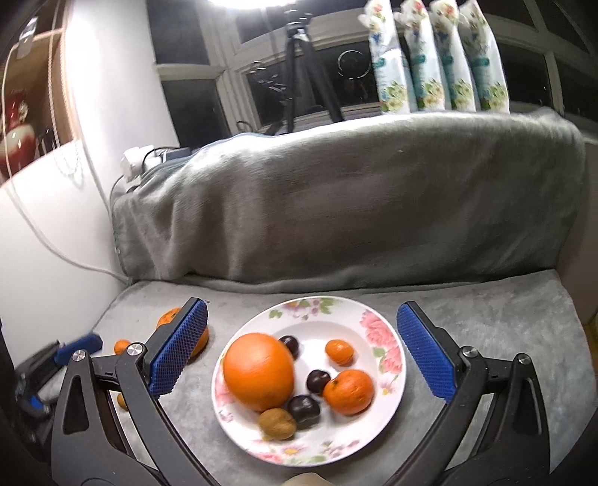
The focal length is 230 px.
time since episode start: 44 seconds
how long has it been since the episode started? it's been 44 seconds since the episode started.
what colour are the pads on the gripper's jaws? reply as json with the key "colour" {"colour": "blue"}
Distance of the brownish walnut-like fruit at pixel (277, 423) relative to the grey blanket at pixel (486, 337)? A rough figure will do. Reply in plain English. Straight-line distance, the grey blanket at pixel (486, 337) to the brownish walnut-like fruit at pixel (277, 423): 21 cm.
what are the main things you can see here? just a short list plate of fruit, grey cloth, gripper jaws, tripod, bags, windows
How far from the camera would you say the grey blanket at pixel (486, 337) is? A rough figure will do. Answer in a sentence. The camera sees the grey blanket at pixel (486, 337) at a depth of 16 cm.
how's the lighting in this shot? there's a bright light at the top of the frame, and the plate is well lit while the windows look dark.
